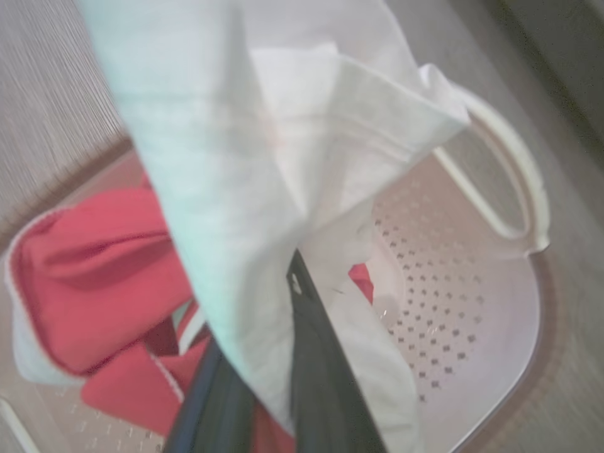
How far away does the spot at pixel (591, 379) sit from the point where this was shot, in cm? Around 31.7cm
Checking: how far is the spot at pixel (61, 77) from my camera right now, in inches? Around 12.4in
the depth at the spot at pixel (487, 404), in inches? Around 6.5in
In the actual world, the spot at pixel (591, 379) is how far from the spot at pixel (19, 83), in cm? Around 68.5cm
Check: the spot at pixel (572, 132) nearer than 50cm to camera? Yes
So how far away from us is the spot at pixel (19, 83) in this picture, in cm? Around 31.0cm
